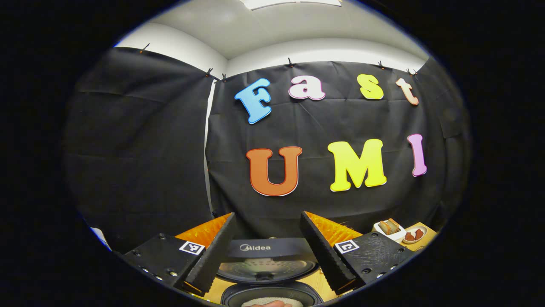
Prompt: Quick one: the spot at (295, 150) nearer the lens than the spot at (231, 139)?
A. No
B. Yes
Response: B.

Prompt: The spot at (180, 85) is how far from the spot at (204, 179)?
A. 1238 millimeters
B. 2148 millimeters
C. 713 millimeters
Response: C.

Prompt: In terms of distance from the camera, by what margin does the spot at (204, 179) exceed the spot at (333, 171)?
A. 131 millimeters
B. 260 millimeters
C. 66 millimeters
Response: A.

